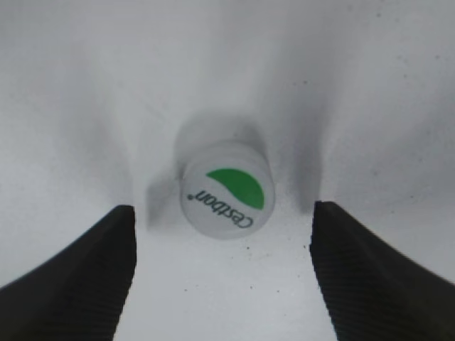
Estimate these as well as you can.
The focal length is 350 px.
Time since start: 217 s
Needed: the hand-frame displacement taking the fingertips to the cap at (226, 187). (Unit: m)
0.000 meters to the right, 0.020 meters up, 0.006 meters back

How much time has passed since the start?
217 s

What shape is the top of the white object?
Round, like a circle.

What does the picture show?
A white, round-topped object with a green mark and lettering stands on a pale surface, with two dark gripper fingers at the lower edge.

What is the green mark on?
The green mark is on the top of the white object.

